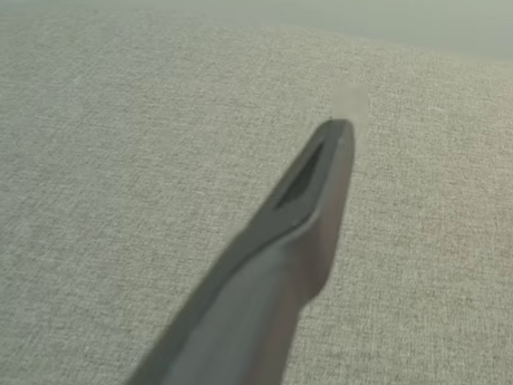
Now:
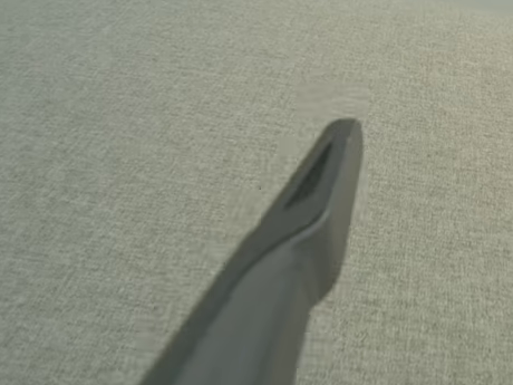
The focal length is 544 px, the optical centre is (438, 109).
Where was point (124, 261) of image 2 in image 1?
[90, 319]
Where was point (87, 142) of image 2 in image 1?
[55, 196]
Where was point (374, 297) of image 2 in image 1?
[338, 350]
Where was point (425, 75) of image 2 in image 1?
[393, 122]
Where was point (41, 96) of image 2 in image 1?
[10, 149]
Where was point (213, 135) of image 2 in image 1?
[182, 187]
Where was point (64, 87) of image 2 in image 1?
[33, 140]
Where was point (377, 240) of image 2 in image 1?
[342, 291]
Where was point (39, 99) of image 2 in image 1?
[8, 153]
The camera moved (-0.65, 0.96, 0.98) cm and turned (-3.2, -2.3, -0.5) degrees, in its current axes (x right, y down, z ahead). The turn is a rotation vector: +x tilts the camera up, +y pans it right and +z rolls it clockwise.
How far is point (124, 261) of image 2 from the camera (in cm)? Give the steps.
Match in image 1: (90, 319)
Lens distortion: too large to triangulate
Depth ≈ 19.8 cm
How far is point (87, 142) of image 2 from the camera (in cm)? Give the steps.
Match in image 1: (55, 196)
Lens distortion: too large to triangulate
Depth ≈ 24.3 cm
